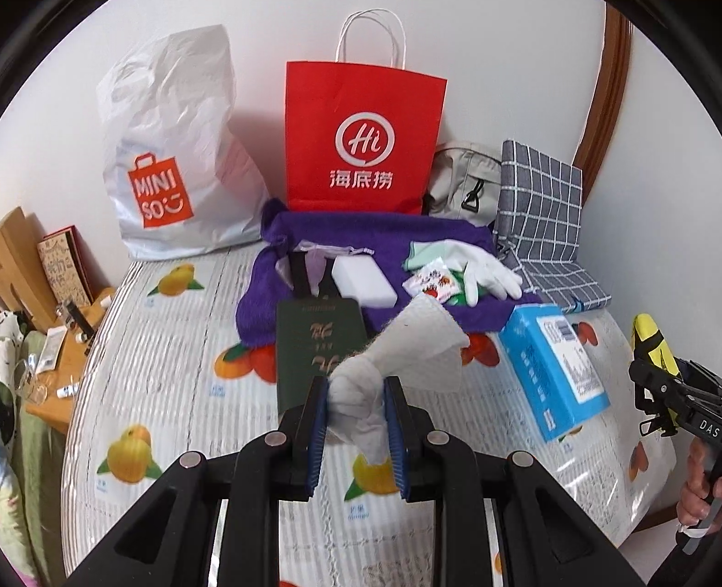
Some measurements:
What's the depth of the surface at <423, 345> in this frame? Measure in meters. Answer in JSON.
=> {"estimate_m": 0.121}
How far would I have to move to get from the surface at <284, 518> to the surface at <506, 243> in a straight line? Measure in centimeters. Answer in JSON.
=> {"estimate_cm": 48.1}
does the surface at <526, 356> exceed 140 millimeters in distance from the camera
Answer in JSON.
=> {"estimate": true}
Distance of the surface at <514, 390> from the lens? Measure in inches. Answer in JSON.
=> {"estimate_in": 11.2}
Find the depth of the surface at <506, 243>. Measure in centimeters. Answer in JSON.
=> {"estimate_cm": 42.7}
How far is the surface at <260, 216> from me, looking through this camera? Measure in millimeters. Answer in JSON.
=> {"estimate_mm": 400}
